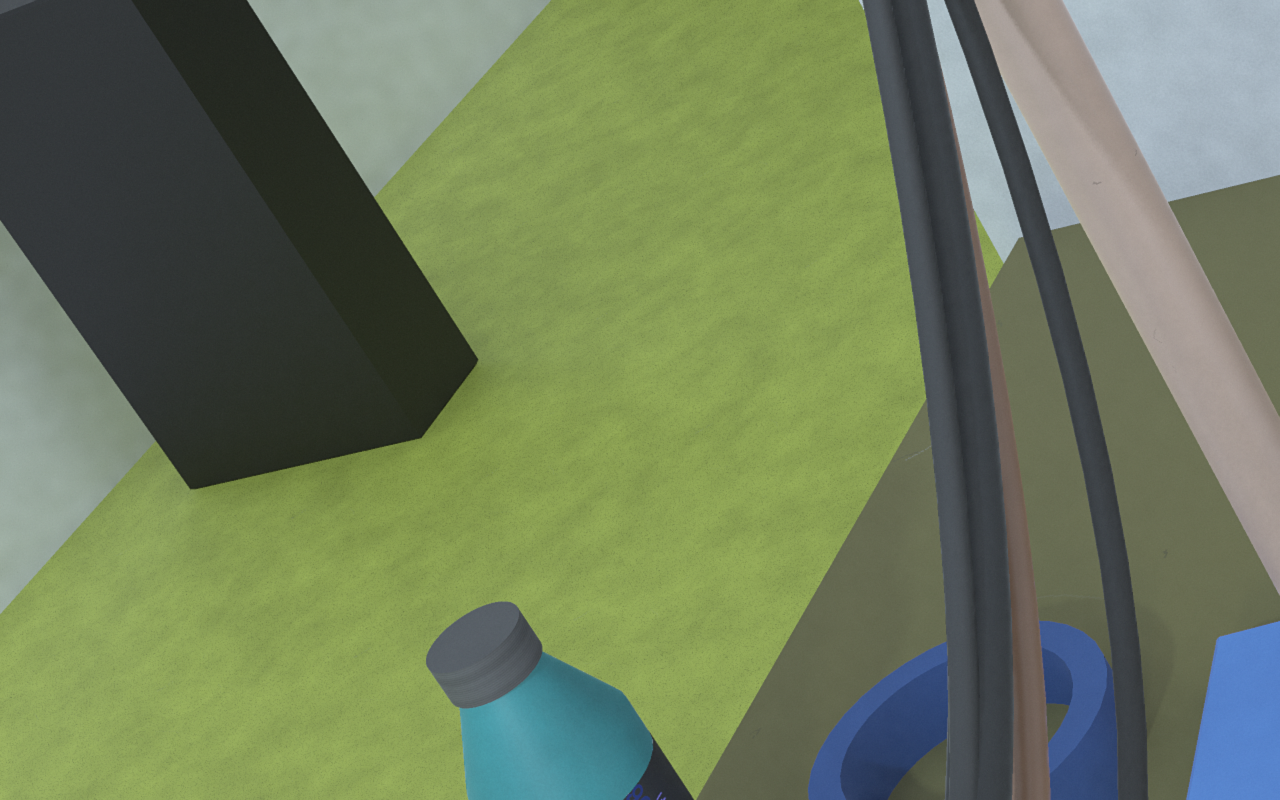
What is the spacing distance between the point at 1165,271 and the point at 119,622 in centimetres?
267.8

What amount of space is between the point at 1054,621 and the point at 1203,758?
5.14 inches

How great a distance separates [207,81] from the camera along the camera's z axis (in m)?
3.165

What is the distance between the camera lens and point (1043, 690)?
0.634 meters

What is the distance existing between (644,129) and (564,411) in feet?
2.199

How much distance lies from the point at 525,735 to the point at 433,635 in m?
2.081

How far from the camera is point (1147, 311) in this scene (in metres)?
0.771

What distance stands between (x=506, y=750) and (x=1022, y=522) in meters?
0.246

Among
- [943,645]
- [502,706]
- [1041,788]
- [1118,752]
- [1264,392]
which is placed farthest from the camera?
[943,645]

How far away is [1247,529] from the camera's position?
804 millimetres

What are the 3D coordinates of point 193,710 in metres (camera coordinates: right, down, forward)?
(-0.440, 0.306, 3.058)

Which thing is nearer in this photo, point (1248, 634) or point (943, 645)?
point (1248, 634)

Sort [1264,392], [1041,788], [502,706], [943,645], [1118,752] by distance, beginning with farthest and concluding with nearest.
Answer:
1. [943,645]
2. [502,706]
3. [1264,392]
4. [1118,752]
5. [1041,788]

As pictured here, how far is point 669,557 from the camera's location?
110.51 inches

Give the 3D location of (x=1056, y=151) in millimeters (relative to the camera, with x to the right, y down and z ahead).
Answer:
(101, -60, 753)

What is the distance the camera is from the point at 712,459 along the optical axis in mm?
2927

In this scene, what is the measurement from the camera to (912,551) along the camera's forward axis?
3.483ft

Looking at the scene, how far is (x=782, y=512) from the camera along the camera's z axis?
9.077 ft

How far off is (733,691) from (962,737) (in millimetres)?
1958

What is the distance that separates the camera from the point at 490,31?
4296 millimetres

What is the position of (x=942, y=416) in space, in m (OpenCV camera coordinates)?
(0.062, 0.003, 0.636)

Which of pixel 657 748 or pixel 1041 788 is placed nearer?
pixel 1041 788
